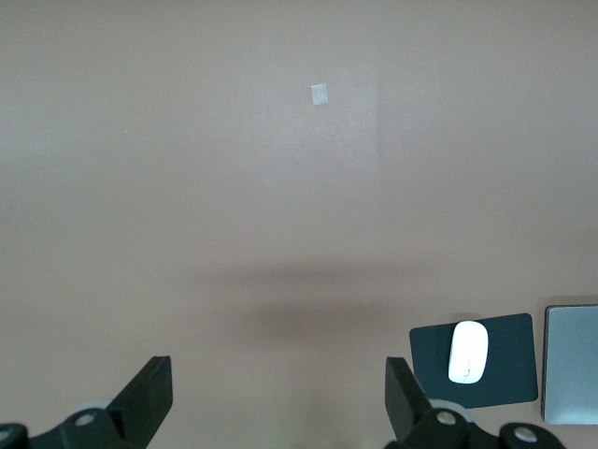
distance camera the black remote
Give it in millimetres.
I can't see the black remote here.
